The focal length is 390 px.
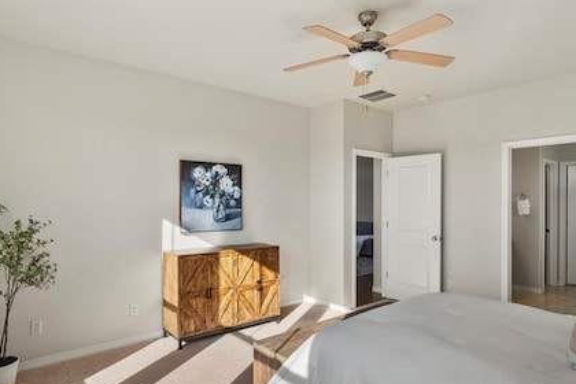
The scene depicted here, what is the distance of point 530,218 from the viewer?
617cm

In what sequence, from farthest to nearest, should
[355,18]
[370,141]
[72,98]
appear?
[370,141]
[72,98]
[355,18]

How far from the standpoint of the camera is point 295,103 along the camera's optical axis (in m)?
5.14

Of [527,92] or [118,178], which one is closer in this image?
[118,178]

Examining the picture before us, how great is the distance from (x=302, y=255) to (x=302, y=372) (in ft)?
10.1

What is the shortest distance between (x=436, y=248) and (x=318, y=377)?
3.43 m

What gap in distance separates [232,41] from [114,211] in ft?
6.18

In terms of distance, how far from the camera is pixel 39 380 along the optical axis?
2915 millimetres

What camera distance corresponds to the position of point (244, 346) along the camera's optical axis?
364cm

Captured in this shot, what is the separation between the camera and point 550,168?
6362mm

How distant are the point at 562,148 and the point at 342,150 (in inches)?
159

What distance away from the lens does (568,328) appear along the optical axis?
2274mm

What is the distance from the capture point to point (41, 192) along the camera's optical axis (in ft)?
10.7

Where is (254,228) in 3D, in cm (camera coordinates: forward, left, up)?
(472, 41, -45)

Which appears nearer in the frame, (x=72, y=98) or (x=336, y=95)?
(x=72, y=98)

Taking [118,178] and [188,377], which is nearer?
[188,377]

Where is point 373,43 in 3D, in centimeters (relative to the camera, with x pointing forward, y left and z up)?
(264, -57, 99)

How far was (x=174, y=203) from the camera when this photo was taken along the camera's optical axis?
13.3 ft

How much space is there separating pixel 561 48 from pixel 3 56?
4616 mm

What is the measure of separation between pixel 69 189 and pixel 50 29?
1.29 m

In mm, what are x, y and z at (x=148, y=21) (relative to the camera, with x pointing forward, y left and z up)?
(2853, 1014, 1237)

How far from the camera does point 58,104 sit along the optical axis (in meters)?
3.36

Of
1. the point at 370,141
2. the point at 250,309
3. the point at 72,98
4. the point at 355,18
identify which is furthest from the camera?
the point at 370,141
